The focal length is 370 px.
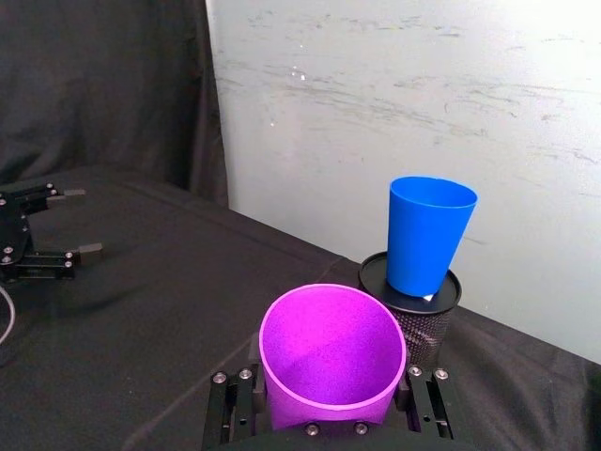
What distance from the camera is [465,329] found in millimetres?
394

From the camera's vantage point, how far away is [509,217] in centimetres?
61.5

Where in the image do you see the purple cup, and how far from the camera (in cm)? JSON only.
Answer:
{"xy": [331, 346], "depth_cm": 17.1}

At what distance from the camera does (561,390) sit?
1.095ft

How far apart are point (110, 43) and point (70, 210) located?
347 millimetres

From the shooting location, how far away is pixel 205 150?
3.144 ft

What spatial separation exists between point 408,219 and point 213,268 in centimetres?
29.2

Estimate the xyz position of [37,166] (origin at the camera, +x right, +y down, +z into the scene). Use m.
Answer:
(-0.511, -0.116, 0.714)

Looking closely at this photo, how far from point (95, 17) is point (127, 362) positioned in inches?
25.73

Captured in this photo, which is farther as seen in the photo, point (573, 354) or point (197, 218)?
point (197, 218)

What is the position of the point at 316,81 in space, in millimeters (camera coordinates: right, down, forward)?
(36, -298, 759)

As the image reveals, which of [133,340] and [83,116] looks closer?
[133,340]

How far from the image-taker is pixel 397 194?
11.50 inches

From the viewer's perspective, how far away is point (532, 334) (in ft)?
2.166

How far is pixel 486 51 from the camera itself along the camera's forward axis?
55.0cm

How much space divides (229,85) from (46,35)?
0.387m

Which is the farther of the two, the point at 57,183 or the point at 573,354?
the point at 57,183

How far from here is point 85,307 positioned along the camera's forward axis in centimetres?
40.2
